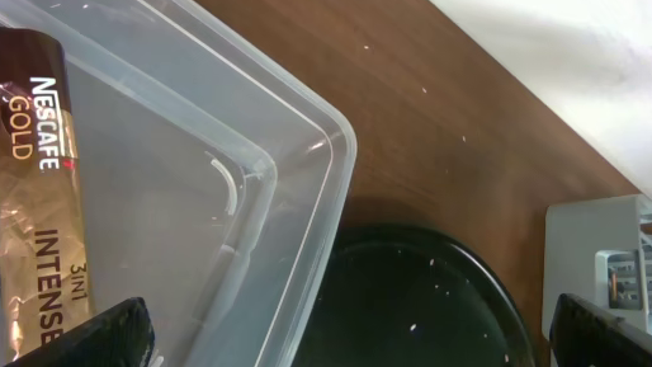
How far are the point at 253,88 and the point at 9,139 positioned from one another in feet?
0.389

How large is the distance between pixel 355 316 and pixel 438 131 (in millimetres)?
212

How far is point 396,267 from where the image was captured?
0.349 meters

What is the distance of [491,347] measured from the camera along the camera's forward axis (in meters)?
0.390

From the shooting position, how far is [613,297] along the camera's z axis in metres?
0.407

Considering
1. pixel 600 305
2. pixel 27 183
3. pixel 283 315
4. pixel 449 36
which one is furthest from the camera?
pixel 449 36

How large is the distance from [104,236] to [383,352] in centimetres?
21.5

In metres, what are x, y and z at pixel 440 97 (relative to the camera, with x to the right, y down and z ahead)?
(0.126, -0.094, 0.441)

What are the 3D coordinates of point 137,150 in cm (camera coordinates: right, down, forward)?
(-11.5, -2.0, 26.0)

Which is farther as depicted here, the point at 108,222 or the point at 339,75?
the point at 339,75

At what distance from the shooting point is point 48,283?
0.201 metres

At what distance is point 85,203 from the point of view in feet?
0.786

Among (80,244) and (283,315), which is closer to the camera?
(283,315)

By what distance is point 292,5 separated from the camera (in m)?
0.358

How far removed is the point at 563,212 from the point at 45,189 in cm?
51.0

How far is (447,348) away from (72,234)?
0.986 feet

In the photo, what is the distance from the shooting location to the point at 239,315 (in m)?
0.235

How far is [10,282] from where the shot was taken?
0.648 ft

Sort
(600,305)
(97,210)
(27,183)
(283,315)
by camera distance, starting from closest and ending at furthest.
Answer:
(283,315) → (27,183) → (97,210) → (600,305)

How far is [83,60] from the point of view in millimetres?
253

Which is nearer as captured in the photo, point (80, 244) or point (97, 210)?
point (80, 244)

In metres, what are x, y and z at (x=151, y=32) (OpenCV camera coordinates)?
(-0.088, -0.077, 0.213)

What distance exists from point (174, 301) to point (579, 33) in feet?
1.626
